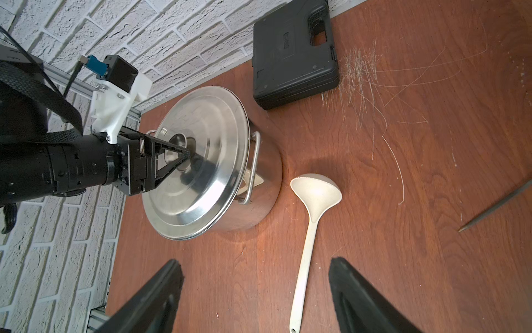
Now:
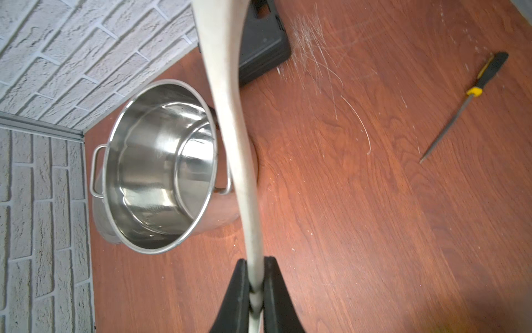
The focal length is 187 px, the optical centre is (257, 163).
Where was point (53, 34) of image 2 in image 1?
[138, 31]
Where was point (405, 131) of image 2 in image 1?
[448, 192]
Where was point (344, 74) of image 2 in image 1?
[390, 115]
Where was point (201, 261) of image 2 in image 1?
[209, 257]
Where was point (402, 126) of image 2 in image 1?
[446, 185]
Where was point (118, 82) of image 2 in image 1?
[178, 77]
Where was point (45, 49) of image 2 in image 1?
[130, 42]
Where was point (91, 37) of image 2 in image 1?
[166, 37]
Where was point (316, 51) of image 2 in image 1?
[365, 86]
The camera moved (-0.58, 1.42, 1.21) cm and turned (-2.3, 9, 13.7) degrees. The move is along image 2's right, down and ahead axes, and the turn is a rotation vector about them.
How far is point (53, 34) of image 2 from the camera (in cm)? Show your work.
In image 1: (138, 31)
Lens distortion: small, but non-square pixels can throw off triangulation
Depth ~ 43.0 cm
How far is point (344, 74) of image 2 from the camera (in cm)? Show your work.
In image 1: (390, 115)
Lens distortion: small, but non-square pixels can throw off triangulation
Depth ~ 36.1 cm
